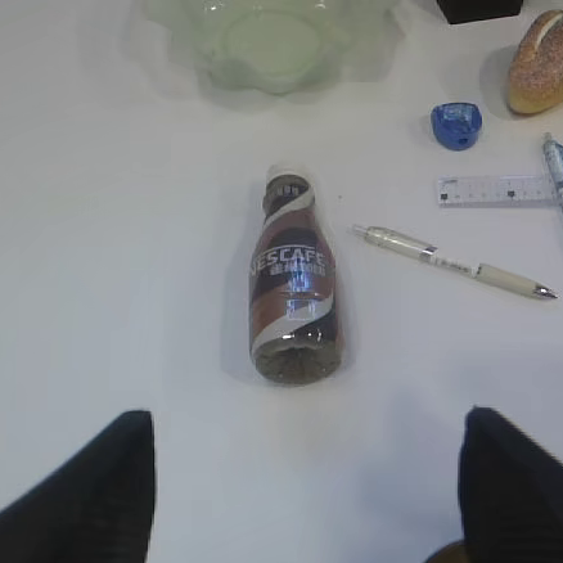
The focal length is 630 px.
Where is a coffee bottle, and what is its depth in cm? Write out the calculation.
Location: (294, 285)
Edge pixels: (248, 278), (336, 278)
Size in the image = 336 - 248 = 88 px
Real size ≈ 5.5 cm
Distance from the camera = focal length · real size / size in the image = 630 · 5.5 / 88 = 39.4 cm
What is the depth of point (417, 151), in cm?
51.4
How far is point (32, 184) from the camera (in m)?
0.49
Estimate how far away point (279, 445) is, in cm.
38.5
